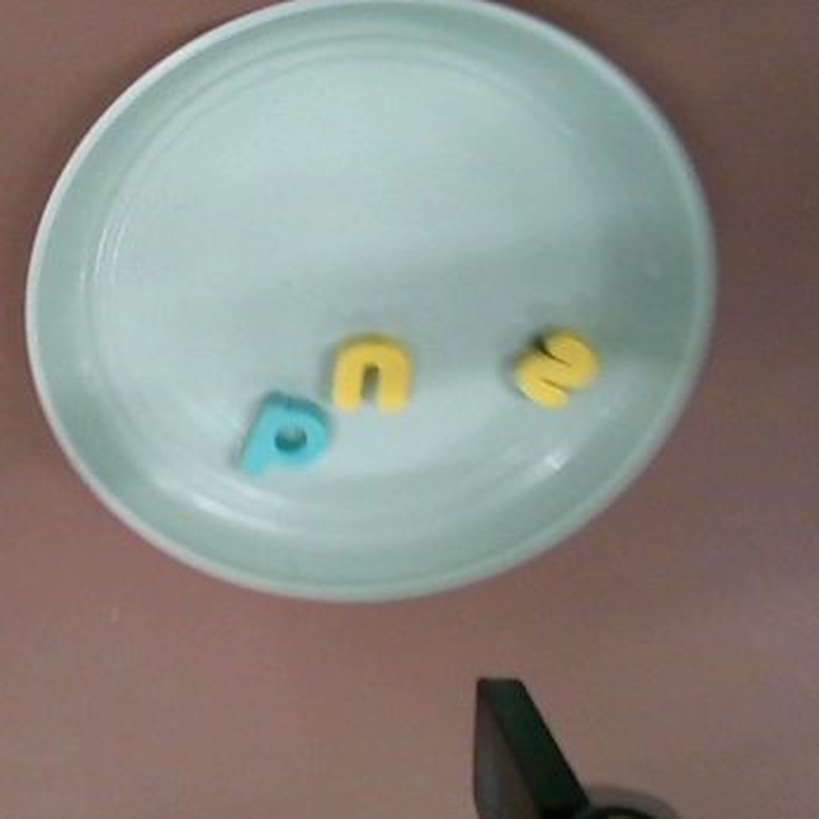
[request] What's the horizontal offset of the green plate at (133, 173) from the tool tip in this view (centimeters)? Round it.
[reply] 3 to the left
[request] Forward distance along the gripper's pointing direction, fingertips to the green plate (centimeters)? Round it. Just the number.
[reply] 11
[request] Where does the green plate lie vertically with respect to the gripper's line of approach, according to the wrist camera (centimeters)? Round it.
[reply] 10 up
